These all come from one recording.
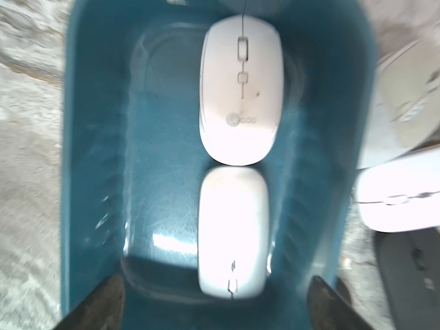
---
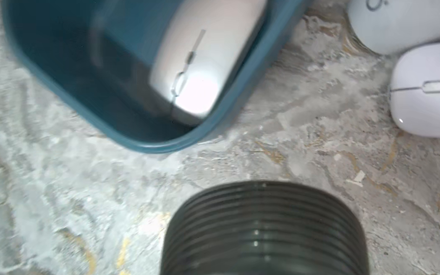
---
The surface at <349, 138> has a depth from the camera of 19.3 centimeters.
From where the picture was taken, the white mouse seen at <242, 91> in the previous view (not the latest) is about 15.8 centimeters away.
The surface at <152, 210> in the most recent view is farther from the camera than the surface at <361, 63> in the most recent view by 3.5 centimeters.
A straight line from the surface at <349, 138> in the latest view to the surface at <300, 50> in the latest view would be 7.2 centimeters long.
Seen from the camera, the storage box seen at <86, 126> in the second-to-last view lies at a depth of 14.5 centimeters.
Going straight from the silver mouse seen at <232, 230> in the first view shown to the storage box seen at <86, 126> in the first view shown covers 12.3 centimeters.
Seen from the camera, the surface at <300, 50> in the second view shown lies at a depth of 21.0 centimeters.
